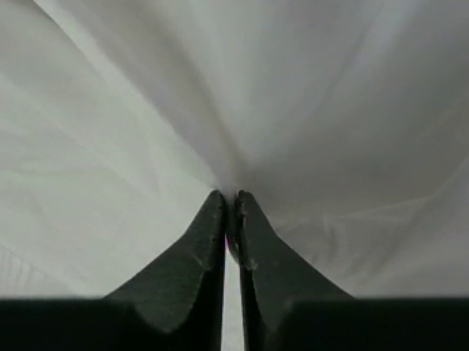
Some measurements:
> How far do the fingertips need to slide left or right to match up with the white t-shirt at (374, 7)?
Compared with the fingertips, the white t-shirt at (374, 7) sits off to the side by 1.4 inches to the right.
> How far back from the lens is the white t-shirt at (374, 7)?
From where the picture was taken, the white t-shirt at (374, 7) is about 5.2 inches away.
